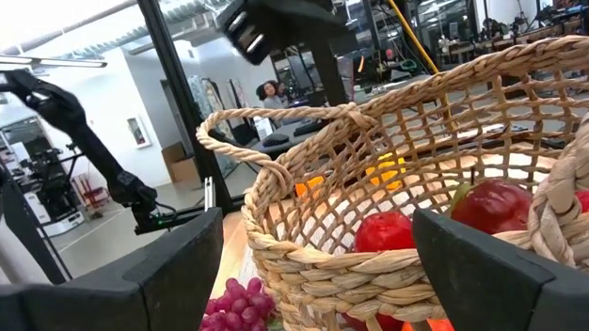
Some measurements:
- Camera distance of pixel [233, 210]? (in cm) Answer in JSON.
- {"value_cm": 82.9}
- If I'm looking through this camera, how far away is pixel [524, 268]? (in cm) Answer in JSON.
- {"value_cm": 6.5}
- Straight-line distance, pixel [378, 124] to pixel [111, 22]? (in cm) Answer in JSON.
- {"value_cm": 568.6}
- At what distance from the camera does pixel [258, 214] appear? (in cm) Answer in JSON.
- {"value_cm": 22.9}
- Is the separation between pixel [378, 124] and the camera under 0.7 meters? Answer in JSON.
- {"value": true}
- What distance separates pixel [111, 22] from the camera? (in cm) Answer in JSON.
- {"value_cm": 471.6}
